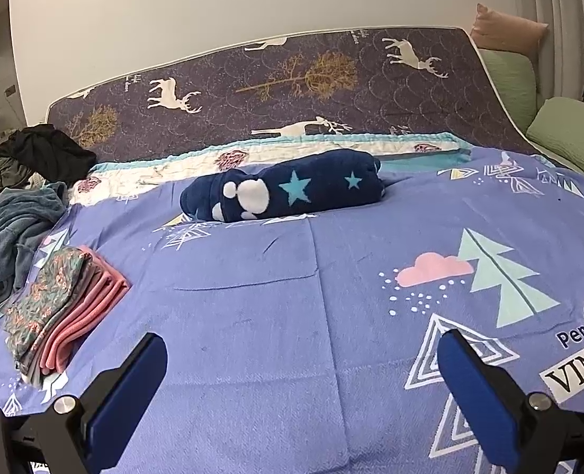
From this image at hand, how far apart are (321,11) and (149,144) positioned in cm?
85.2

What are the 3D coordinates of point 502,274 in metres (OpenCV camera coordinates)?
(0.221, 0.039, 0.292)

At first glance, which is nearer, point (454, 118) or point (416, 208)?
point (416, 208)

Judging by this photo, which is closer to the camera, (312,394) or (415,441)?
(415,441)

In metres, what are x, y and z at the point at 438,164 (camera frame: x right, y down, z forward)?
(0.377, -0.190, 0.770)

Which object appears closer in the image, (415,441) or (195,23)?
(415,441)

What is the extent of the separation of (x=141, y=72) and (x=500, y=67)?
1.502 m

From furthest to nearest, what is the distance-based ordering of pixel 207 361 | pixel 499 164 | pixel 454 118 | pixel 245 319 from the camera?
1. pixel 454 118
2. pixel 499 164
3. pixel 245 319
4. pixel 207 361

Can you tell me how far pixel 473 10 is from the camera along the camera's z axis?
1035 mm

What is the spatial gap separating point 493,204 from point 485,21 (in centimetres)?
112.9

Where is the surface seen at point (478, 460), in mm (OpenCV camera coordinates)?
(117, 143, 146)

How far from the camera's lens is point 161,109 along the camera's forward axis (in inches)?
43.38

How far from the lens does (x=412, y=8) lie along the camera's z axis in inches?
42.05

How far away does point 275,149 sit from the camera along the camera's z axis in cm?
86.4

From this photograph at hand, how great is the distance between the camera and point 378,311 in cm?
27.9

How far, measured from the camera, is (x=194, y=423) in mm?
204

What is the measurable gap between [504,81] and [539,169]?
808 millimetres

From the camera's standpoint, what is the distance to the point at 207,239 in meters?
0.455

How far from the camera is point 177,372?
24.9 cm

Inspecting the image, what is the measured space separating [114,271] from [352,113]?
2.796 feet

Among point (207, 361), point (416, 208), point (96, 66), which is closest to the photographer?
point (207, 361)

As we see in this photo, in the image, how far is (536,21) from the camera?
0.961 m

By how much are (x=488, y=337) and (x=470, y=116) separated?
103.3cm
